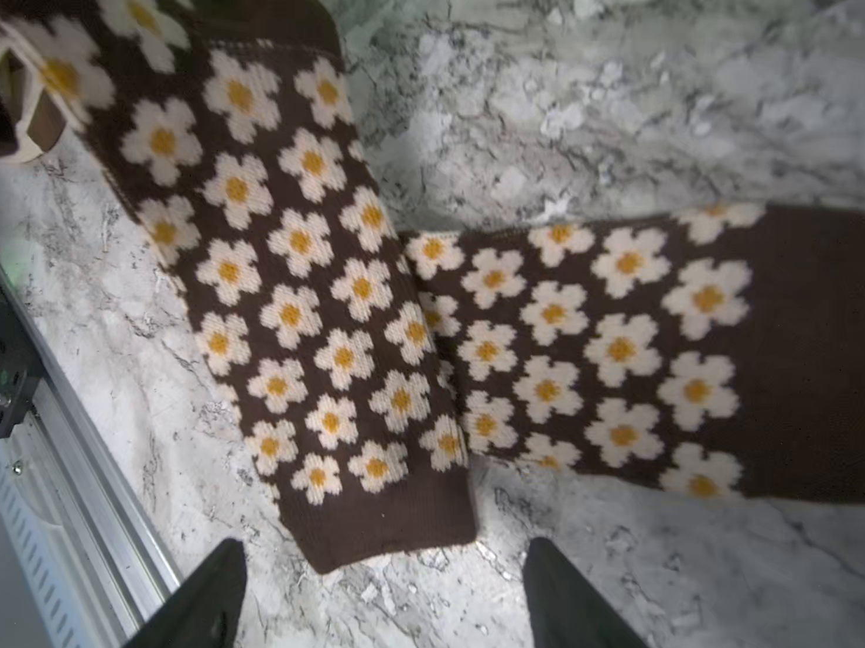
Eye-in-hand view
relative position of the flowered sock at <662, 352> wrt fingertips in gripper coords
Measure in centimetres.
8.2 centimeters to the right, 3.3 centimeters up and 4.1 centimeters forward

